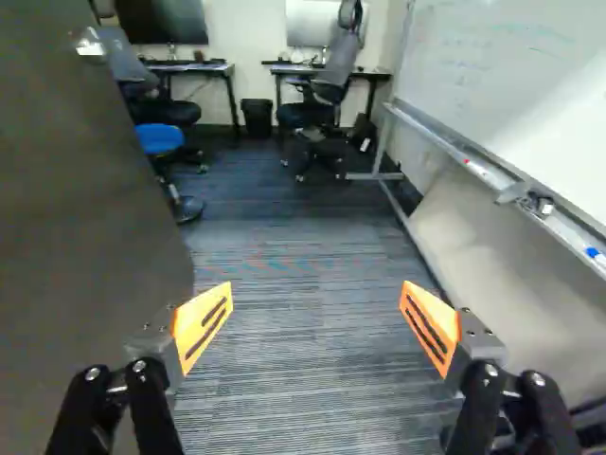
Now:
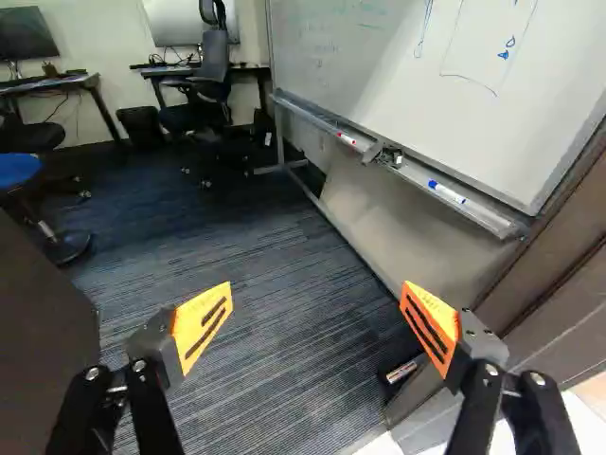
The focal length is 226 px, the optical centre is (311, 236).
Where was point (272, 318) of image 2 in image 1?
[338, 329]
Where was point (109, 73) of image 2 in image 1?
[242, 65]
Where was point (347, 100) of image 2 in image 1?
[490, 126]
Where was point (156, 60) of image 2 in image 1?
[284, 58]
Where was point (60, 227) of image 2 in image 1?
[182, 191]
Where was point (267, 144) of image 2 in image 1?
[362, 150]
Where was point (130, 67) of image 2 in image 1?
[261, 62]
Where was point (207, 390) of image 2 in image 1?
[267, 376]
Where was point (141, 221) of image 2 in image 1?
[241, 201]
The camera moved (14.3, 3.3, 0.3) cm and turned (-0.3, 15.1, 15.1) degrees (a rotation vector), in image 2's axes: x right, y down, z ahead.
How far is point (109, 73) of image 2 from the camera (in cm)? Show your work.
Match in image 1: (242, 65)
Lens distortion: too large to triangulate
Estimated depth ≈ 218.0 cm
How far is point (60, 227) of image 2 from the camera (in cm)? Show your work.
Match in image 1: (182, 191)
Lens distortion: too large to triangulate
Estimated depth ≈ 150.8 cm
